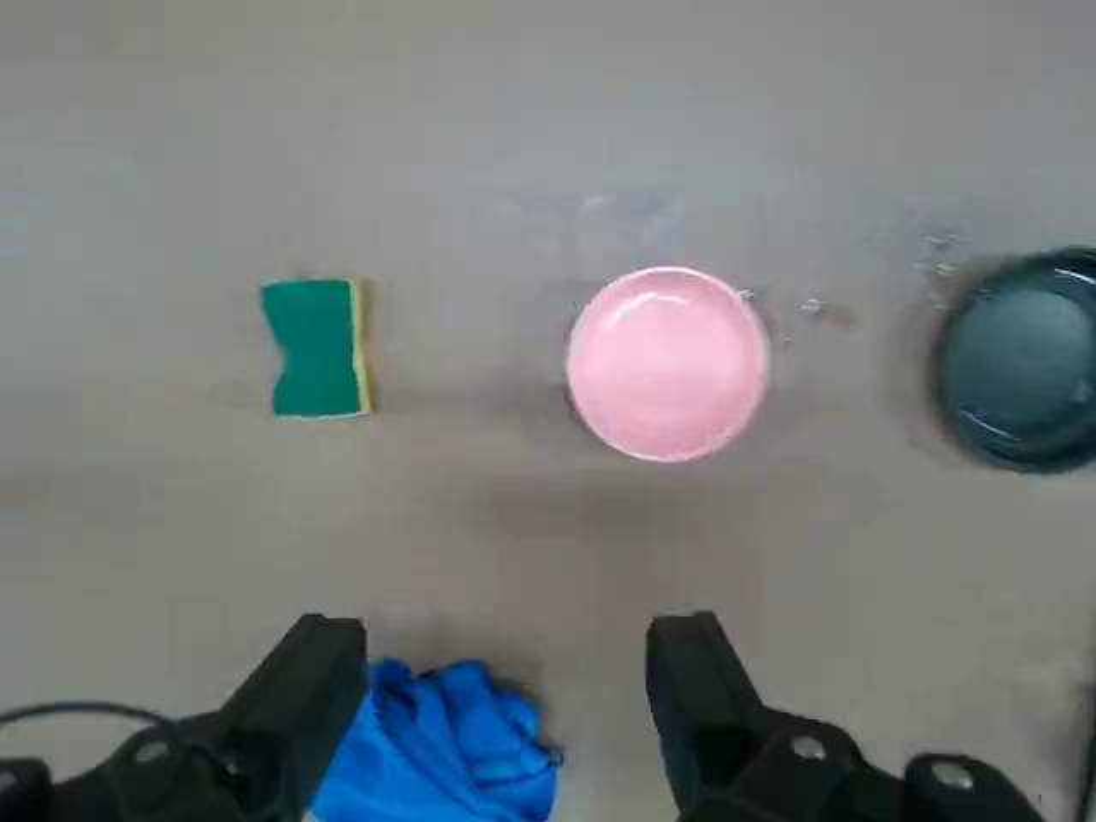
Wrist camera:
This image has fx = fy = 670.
need width of the sponge
=> I'd estimate 63 mm.
Longest visible extent of the sponge?
=> 101 mm.
